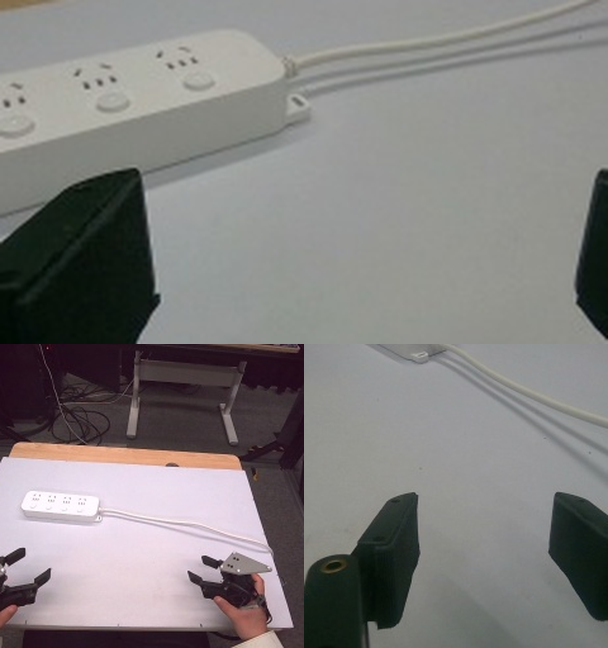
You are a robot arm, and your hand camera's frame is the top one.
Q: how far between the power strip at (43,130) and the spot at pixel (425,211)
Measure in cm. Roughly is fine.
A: It comes to 17 cm.
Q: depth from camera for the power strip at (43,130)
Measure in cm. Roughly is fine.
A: Close to 25 cm.
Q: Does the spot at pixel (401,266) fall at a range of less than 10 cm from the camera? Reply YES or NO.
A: NO
